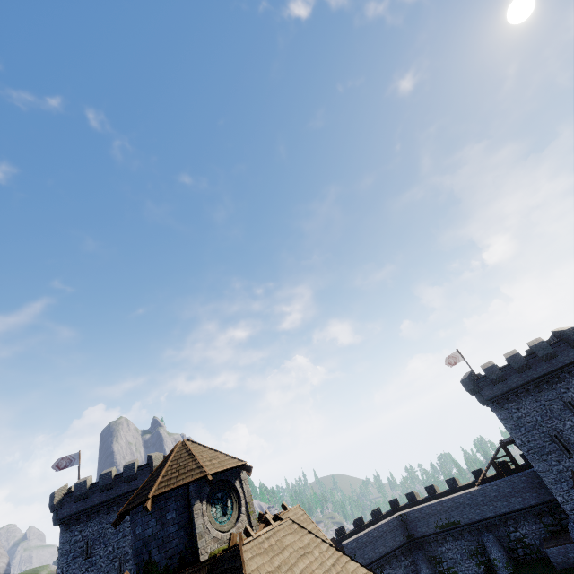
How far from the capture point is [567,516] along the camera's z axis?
2830cm

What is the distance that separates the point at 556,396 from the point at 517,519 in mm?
14028

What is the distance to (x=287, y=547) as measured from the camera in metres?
11.4

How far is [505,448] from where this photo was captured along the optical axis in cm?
3259

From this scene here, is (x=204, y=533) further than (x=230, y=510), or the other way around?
(x=230, y=510)

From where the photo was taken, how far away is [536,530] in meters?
29.3

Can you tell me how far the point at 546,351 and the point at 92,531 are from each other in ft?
167

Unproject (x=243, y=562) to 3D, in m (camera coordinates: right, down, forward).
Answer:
(-1.52, 9.62, 10.01)

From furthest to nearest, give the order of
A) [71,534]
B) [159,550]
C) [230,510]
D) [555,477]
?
[71,534] > [555,477] > [230,510] > [159,550]

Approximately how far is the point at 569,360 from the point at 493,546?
69.3ft

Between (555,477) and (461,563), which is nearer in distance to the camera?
(555,477)

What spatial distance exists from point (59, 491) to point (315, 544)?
35.2 meters

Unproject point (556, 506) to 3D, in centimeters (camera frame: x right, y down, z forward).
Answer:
(2712, 2206, 2888)

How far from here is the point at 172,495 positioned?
12453 millimetres

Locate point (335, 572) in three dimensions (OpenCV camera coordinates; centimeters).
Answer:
(191, 1115, 1120)

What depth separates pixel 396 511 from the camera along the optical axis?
39.8 m

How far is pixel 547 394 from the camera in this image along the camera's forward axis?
94.2 ft

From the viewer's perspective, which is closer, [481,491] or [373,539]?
[481,491]

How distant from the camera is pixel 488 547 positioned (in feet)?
99.9

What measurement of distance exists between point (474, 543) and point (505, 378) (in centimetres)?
1882

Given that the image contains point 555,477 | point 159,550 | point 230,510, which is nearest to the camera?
point 159,550

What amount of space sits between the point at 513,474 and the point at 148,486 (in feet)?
125

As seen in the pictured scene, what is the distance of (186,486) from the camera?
1266 centimetres
